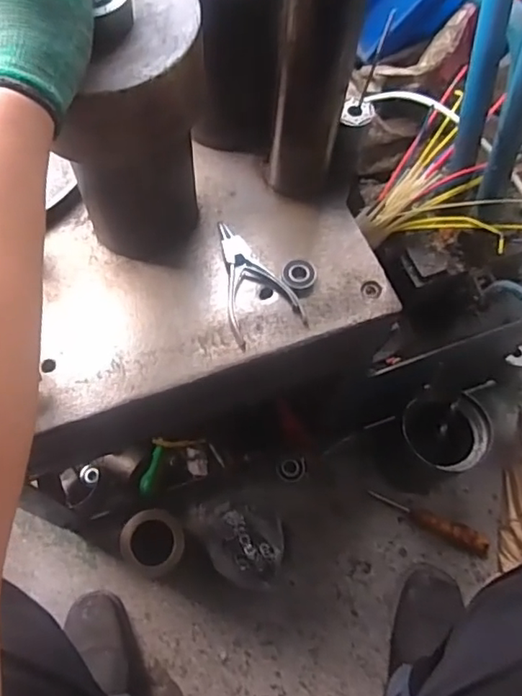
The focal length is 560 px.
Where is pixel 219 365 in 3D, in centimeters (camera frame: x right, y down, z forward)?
(-4.2, 1.8, 53.2)

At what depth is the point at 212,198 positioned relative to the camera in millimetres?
609

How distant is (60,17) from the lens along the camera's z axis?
0.318m

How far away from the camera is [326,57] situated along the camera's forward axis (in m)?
0.474

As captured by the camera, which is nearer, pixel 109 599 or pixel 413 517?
pixel 109 599

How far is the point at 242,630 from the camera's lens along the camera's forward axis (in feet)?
2.713

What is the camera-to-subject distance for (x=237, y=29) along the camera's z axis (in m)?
0.544

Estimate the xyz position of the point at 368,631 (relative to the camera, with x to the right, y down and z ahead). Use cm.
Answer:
(15.2, 41.9, 83.3)

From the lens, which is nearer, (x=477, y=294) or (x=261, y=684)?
(x=477, y=294)

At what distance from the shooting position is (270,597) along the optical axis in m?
0.844

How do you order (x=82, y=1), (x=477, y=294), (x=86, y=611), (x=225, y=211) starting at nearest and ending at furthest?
(x=82, y=1) → (x=225, y=211) → (x=477, y=294) → (x=86, y=611)

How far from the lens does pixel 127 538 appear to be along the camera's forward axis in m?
0.747

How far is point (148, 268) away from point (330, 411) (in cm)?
34.7

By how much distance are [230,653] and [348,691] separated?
0.568 ft

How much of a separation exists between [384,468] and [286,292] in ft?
1.645

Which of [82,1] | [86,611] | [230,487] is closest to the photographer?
[82,1]

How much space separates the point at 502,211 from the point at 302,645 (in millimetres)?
654

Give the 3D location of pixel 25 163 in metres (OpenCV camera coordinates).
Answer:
(-0.130, -0.100, 0.296)

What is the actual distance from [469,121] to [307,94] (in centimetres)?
21.0

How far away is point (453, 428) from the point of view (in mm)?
852

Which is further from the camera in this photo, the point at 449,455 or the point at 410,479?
the point at 410,479

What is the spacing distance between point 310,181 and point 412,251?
0.533 ft

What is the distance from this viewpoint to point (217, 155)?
63.5 cm
